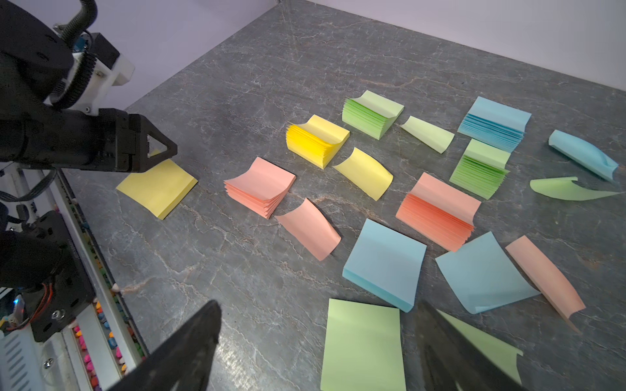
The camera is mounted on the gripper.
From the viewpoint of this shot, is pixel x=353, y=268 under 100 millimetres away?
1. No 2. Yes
1. No
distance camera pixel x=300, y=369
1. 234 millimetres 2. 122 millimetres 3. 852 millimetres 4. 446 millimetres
1. 234 millimetres
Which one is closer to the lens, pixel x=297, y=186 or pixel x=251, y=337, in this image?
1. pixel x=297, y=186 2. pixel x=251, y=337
2. pixel x=251, y=337
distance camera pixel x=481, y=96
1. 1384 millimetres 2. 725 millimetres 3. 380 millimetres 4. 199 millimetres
3. 380 millimetres
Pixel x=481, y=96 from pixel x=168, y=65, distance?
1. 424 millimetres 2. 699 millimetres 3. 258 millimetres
2. 699 millimetres
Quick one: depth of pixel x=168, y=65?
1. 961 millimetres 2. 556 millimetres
2. 556 millimetres
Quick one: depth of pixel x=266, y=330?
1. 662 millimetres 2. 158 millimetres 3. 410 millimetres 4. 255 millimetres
4. 255 millimetres
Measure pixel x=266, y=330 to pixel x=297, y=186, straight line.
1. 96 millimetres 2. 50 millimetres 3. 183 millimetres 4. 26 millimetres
3. 183 millimetres
